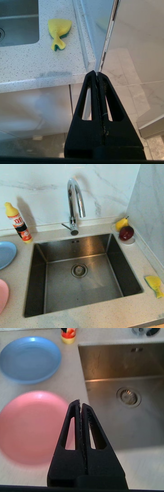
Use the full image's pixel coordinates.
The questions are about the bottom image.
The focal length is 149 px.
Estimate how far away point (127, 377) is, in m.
0.737
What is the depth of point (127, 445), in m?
0.597
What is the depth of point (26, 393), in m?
0.411
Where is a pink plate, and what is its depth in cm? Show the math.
Position in the image: (33, 428)
Edge pixels: (16, 464), (40, 391)
Size in the image = sqrt((40 - 16)^2 + (464 - 391)^2) = 77 px
Real size ≈ 19.6 cm
Depth = focal length * real size / size in the image = 149 * 19.6 / 77 = 37.9 cm
